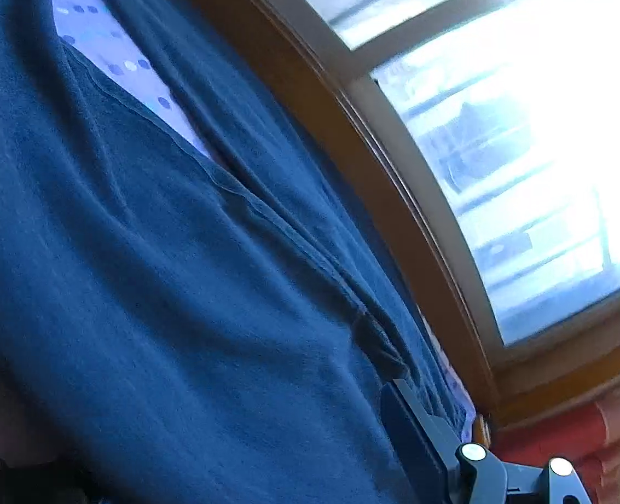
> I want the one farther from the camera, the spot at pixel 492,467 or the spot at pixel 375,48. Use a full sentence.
Looking at the spot at pixel 492,467 and the spot at pixel 375,48, the one further back is the spot at pixel 375,48.
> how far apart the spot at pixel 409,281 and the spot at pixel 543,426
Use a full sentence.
The 3D distance between the spot at pixel 409,281 and the spot at pixel 543,426 comes to 53 cm.
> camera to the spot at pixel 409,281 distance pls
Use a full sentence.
Along the camera's viewing axis, the spot at pixel 409,281 is 46 cm out.
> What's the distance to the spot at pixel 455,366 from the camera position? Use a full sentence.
The spot at pixel 455,366 sits 52 cm from the camera.
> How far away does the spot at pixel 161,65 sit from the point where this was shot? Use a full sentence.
The spot at pixel 161,65 sits 22 cm from the camera.
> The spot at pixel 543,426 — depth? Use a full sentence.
The spot at pixel 543,426 is at a depth of 56 cm.
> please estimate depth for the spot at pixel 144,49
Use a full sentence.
The distance between the lens and the spot at pixel 144,49 is 21 cm.
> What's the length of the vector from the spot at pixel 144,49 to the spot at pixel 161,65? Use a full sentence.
Between the spot at pixel 144,49 and the spot at pixel 161,65, the distance is 3 cm.
